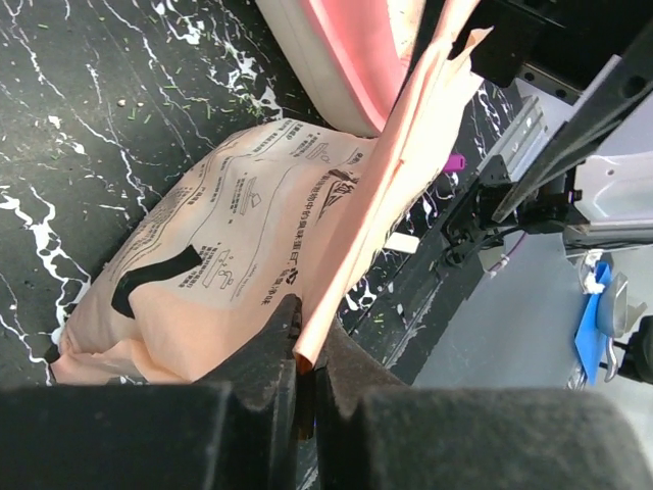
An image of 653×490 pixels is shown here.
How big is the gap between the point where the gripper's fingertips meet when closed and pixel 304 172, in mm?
109

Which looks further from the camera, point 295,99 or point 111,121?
point 295,99

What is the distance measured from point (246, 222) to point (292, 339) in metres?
0.138

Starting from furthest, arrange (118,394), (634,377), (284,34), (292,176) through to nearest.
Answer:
1. (634,377)
2. (284,34)
3. (292,176)
4. (118,394)

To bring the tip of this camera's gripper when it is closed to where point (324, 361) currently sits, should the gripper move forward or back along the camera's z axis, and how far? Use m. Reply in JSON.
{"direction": "back", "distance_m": 0.061}

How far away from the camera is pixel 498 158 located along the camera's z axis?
0.700 metres

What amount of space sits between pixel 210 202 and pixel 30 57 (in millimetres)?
158

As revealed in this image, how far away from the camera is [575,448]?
3.0 centimetres

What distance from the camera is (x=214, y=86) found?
14.49 inches

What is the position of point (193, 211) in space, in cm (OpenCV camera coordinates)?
(-7.8, -2.0, 25.8)

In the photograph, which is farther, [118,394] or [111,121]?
[111,121]

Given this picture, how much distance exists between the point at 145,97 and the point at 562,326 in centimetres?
84.5

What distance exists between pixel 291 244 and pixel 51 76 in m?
0.218

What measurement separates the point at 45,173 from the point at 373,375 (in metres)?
0.287

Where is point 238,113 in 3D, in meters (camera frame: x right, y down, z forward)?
(-0.077, -0.114, 0.383)

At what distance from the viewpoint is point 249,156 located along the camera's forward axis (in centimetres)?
27.8

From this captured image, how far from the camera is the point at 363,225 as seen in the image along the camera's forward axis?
0.129 m

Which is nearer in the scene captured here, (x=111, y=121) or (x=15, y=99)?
(x=15, y=99)

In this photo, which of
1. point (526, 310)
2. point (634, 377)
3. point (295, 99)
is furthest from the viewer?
point (634, 377)

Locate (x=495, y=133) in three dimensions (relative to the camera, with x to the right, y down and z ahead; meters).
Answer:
(0.265, -0.176, 0.702)

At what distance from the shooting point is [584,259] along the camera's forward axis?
0.936 meters

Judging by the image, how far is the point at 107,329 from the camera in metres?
0.237

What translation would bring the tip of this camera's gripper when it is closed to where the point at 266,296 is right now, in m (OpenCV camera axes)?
(-0.018, 0.003, 0.038)

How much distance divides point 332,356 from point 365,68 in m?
0.318

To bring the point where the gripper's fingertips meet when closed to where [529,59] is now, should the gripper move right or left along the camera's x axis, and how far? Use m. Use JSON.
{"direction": "right", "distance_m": 0.118}

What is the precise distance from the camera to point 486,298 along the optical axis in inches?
26.15

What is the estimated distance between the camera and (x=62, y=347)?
281mm
